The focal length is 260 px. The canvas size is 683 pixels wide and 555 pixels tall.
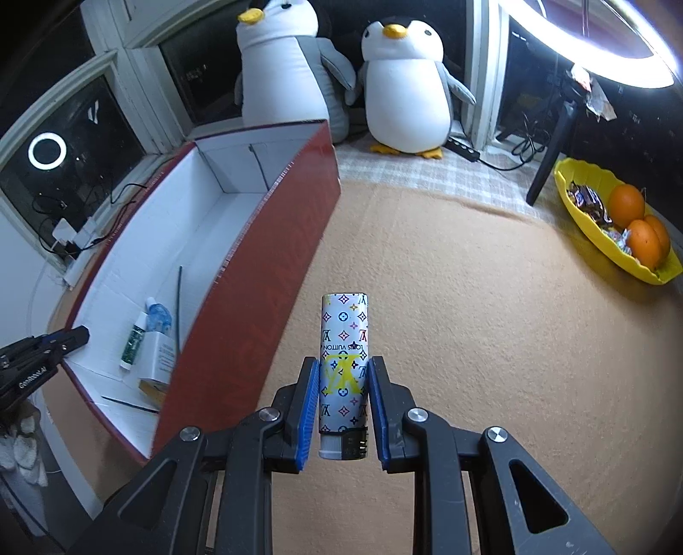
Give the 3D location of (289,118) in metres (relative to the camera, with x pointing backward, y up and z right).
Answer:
(-0.301, 0.249, -0.075)

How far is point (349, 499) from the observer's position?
0.154m

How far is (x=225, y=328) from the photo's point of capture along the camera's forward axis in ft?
0.482

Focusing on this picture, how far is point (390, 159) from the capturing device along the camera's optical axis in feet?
1.103

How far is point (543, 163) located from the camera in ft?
0.755

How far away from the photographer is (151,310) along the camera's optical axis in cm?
24.4

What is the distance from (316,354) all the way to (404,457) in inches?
6.08

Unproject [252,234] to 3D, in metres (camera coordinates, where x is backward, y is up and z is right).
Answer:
(-0.155, 0.039, -0.056)

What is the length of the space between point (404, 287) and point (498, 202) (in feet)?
0.595

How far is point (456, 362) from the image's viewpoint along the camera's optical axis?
0.640 feet

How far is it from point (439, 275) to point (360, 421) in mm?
171

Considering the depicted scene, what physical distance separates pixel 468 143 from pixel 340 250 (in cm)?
30.2

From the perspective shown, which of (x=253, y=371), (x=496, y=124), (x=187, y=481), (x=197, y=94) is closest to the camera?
(x=187, y=481)

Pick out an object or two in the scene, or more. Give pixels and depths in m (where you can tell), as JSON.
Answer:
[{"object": "white patterned lighter", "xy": [345, 341], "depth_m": 0.118}, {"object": "ring light", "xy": [598, 38]}]

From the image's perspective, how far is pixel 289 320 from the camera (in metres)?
0.232

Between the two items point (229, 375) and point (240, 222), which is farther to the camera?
point (240, 222)

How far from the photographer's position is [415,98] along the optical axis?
251mm

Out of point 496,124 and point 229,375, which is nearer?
point 229,375
